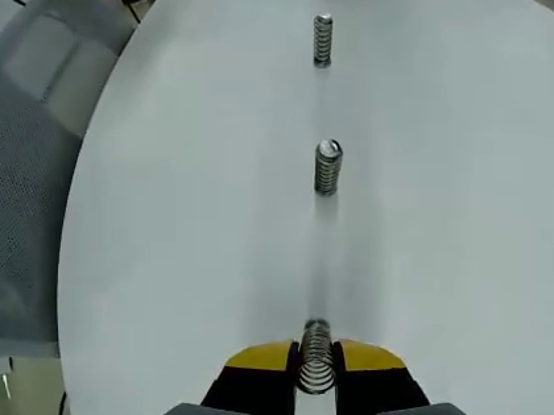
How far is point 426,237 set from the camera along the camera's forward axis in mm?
181

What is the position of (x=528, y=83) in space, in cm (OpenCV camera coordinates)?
(30.6, -16.5, 21.5)

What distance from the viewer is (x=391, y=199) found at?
19.4 cm

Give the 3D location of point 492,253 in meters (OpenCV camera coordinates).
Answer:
(0.169, 0.035, 0.170)

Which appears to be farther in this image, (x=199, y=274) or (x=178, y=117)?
(x=178, y=117)

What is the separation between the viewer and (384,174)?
0.656 ft

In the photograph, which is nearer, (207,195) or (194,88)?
(207,195)

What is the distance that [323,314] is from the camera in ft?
0.58

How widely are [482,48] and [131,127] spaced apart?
1.365 feet

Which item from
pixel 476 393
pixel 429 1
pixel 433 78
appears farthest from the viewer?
pixel 429 1

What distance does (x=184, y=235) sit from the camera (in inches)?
8.05

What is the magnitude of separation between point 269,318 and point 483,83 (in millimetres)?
312

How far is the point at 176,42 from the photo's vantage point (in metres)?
0.28

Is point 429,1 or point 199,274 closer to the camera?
point 199,274

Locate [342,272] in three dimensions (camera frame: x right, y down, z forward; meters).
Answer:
(0.044, 0.044, 0.182)

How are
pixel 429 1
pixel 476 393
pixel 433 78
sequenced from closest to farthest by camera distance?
1. pixel 476 393
2. pixel 433 78
3. pixel 429 1

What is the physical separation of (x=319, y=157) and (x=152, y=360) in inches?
7.57

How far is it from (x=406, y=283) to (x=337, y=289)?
50 mm

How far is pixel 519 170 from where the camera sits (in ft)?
0.61

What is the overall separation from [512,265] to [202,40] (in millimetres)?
386

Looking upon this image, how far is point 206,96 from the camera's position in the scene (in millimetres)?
243

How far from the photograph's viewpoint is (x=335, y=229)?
192 mm

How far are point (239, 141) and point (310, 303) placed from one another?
137mm
